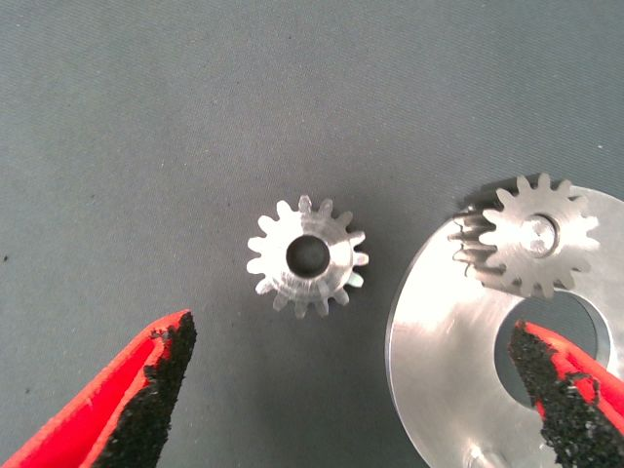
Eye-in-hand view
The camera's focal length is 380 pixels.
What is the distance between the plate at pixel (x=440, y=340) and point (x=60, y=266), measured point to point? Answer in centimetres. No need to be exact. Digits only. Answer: 15
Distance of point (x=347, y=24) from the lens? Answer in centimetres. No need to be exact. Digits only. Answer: 15
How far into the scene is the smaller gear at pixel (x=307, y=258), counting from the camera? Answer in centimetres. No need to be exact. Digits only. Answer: 14
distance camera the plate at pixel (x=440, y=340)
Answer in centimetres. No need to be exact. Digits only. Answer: 15
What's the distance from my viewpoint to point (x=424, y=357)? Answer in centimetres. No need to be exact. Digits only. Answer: 15
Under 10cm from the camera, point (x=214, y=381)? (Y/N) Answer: N
